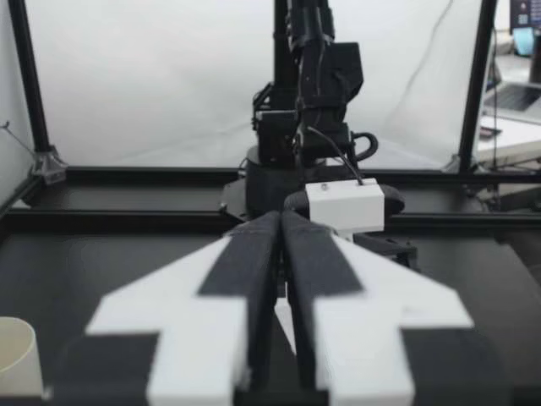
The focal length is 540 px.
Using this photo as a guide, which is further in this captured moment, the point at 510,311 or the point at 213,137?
the point at 213,137

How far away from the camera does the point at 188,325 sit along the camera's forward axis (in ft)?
0.20

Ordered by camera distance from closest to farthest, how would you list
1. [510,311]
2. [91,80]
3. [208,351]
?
1. [208,351]
2. [510,311]
3. [91,80]

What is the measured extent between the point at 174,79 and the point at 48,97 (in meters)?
0.21

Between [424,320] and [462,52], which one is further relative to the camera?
[462,52]

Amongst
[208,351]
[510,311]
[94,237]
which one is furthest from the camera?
[94,237]

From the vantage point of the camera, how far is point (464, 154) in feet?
3.08

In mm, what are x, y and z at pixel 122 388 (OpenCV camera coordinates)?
(-16, 18, 52)

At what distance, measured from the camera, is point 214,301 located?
0.07 m

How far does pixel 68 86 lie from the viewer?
892mm

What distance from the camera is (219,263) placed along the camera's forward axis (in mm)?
82

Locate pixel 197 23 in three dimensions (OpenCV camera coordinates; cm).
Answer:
(-14.2, -28.0, 85.5)

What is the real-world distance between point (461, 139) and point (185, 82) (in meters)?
0.48

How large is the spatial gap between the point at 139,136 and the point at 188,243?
0.997ft

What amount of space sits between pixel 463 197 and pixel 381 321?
2.803 ft

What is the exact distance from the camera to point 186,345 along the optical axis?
0.06 metres

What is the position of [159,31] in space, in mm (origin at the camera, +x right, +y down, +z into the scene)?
(-204, -268, 859)

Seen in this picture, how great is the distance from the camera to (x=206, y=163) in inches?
37.67

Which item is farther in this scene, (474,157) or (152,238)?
(474,157)

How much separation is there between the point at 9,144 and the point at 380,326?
886mm

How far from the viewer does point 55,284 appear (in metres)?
0.63

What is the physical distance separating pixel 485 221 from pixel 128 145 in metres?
0.60

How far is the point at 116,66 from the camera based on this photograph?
2.892 ft
